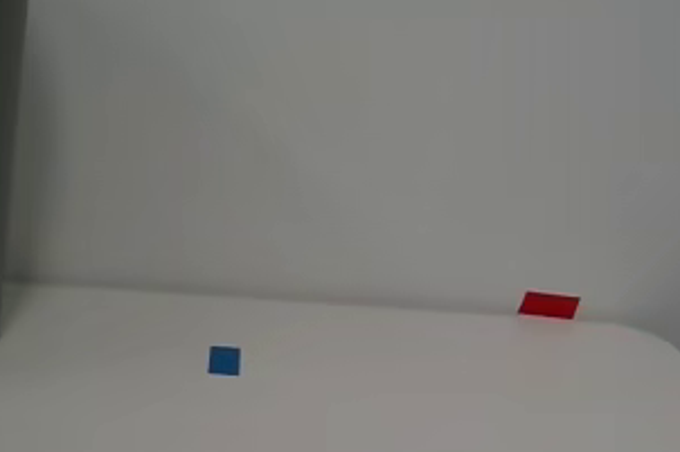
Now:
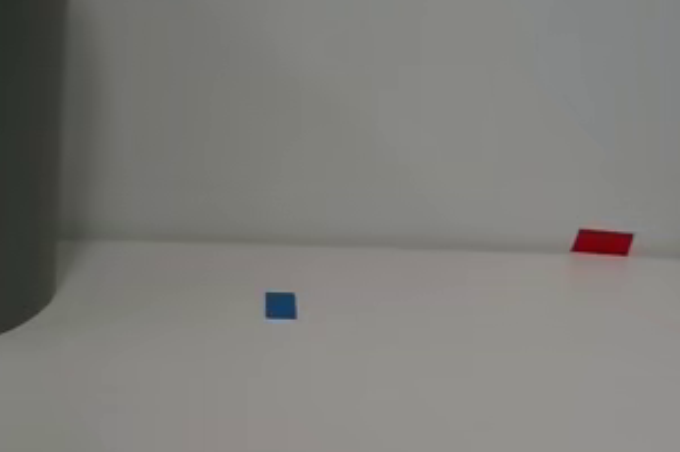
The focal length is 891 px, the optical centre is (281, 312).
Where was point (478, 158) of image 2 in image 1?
[428, 219]
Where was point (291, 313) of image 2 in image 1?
[235, 369]
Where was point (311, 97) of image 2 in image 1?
[266, 153]
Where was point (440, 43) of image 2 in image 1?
[394, 107]
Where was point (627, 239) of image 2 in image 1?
[572, 303]
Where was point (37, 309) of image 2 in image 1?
out of view
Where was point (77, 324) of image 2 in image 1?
[20, 372]
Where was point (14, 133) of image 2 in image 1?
out of view
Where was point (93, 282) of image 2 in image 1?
[40, 327]
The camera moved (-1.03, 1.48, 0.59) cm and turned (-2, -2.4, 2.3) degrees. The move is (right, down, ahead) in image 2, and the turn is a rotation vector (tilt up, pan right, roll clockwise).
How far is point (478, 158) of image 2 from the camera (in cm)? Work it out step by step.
Match in image 1: (428, 219)
Lens distortion: small
With the camera's turn undone = (428, 219) rotated by (2, 2.4, -2.3) degrees = (463, 180)
Disparity in y = 180 − 158 = 22 px
Pixels from centre = 180 − 312 = -132 px
Depth = (focal length × move down − pixels from centre × move ahead) / disparity = (891 × 1.48 − (-132) × 0.59) / 22 = (1318.68 − (-77.88)) / 22 = 1396.56 / 22 = 63.5 cm
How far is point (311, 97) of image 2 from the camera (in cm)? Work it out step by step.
Match in image 1: (266, 153)
Lens distortion: small
With the camera's turn undone = (266, 153) rotated by (2, 2.4, -2.3) degrees = (296, 121)
Disparity in y = 121 − 97 = 24 px
Pixels from centre = 121 − 312 = -191 px
Depth = (focal length × move down − pixels from centre × move ahead) / disparity = (891 × 1.48 − (-191) × 0.59) / 24 = (1318.68 − (-112.69)) / 24 = 1431.37 / 24 = 59.6 cm
